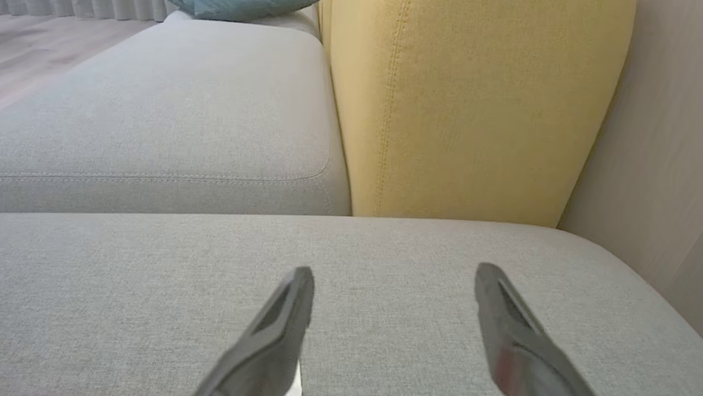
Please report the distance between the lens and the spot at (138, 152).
~56.4cm

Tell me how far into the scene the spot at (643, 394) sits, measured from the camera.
~24.1cm

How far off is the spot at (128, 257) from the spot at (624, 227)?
~54.1cm

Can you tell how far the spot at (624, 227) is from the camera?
~47.4cm

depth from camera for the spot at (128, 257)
~33.0cm

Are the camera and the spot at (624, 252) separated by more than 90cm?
No

